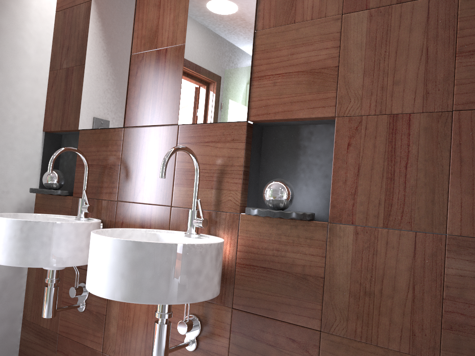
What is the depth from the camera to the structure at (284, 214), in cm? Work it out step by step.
Opposite edges: (245, 211), (314, 217)
Physical size across the line of sight: about 22.4 cm
Apparent size = sqrt((314 - 245)^2 + (217 - 211)^2) = 69 px
Focal length: about 410 px
Distance from the camera = focal length * physical size / apparent size = 410 * 22.4 / 69 = 133.1 cm
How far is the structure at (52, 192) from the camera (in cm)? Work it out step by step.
Opposite edges: (29, 191), (71, 194)
Physical size across the line of sight: about 20.8 cm
Apparent size = sqrt((71 - 29)^2 + (194 - 191)^2) = 42 px
Distance from the camera = focal length * physical size / apparent size = 410 * 20.8 / 42 = 203.0 cm
